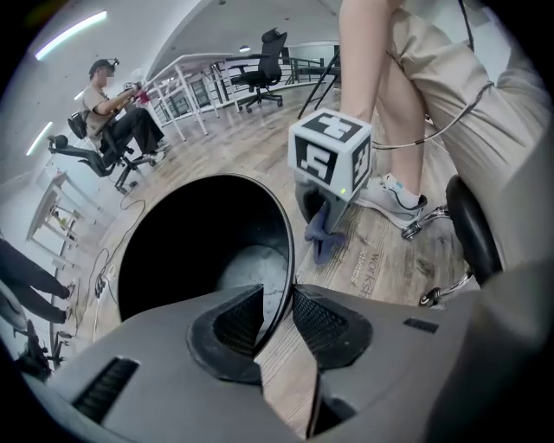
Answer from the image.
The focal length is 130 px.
Of the surface at (x=335, y=210) and the surface at (x=296, y=117), the more remote from the camera is the surface at (x=296, y=117).
Of the surface at (x=158, y=190) and the surface at (x=310, y=152), the camera is farther from the surface at (x=158, y=190).
Seen from the camera, the surface at (x=260, y=113) lies further off than the surface at (x=207, y=169) by about 49.7 centimeters.
The range from the camera to the surface at (x=397, y=242) is 31.5 centimeters.
The direct distance between the surface at (x=335, y=210) and the surface at (x=397, y=242) works out to 30.8 centimeters.
The distance of the surface at (x=158, y=190) from the surface at (x=296, y=117) is about 122.4 centimeters.
